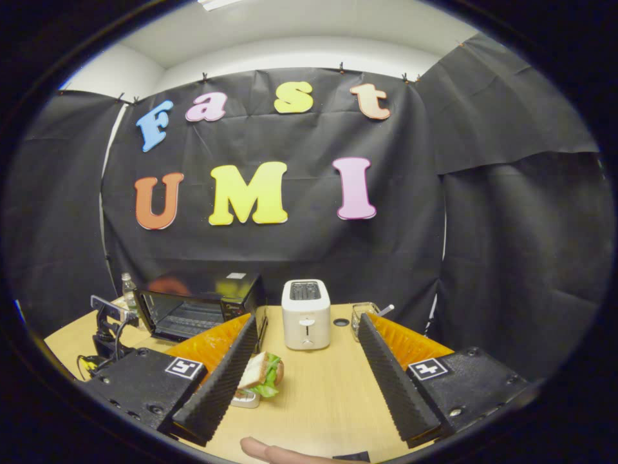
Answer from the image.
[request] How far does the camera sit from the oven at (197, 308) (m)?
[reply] 0.562 metres or so.
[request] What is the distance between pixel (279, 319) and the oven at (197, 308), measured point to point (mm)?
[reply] They're about 283 millimetres apart.
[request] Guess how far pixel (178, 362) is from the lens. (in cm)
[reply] About 5.9 centimetres.
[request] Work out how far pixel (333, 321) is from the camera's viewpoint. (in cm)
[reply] Approximately 63.9 centimetres.
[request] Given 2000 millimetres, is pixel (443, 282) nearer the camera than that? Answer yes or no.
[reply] Yes
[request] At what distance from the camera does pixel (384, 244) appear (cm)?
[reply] I'd estimate 86.2 centimetres.
